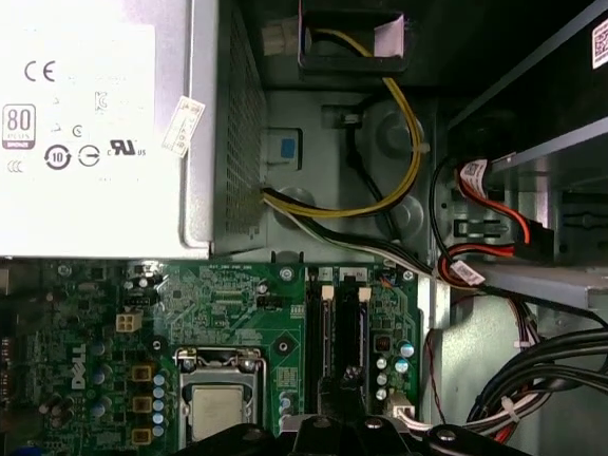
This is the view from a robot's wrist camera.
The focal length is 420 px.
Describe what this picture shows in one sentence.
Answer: It shows the inside of an open desktop computer, with a power supply at the top left, a motherboard below it, and bundles of cables on the right.
how far is it the surface at 263,176 to the power supply at pixel 83,111
Answer: around 0.133 m
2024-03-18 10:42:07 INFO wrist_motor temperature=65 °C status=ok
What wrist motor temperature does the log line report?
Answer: The log line reports a wrist motor temperature of 65 °C.
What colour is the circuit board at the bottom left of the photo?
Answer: Green
Give an estimate of the distance between the processor socket at pixel 219,407 and the surface at 396,184.
Answer: around 0.172 m
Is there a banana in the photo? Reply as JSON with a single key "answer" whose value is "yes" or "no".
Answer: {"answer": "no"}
